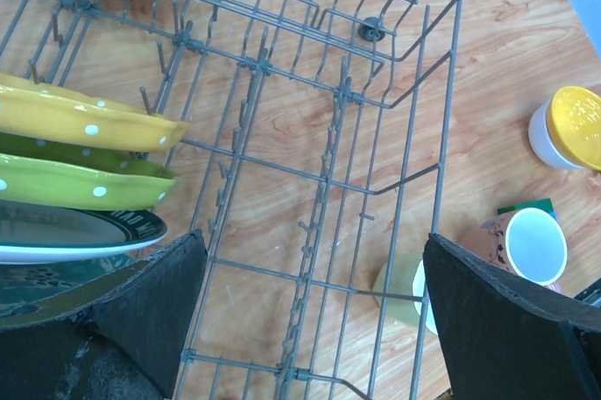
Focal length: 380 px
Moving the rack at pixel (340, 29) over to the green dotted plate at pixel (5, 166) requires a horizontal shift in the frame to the left.
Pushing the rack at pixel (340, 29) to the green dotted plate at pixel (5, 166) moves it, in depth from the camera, closer
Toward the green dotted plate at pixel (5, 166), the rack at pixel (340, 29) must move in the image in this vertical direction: down.
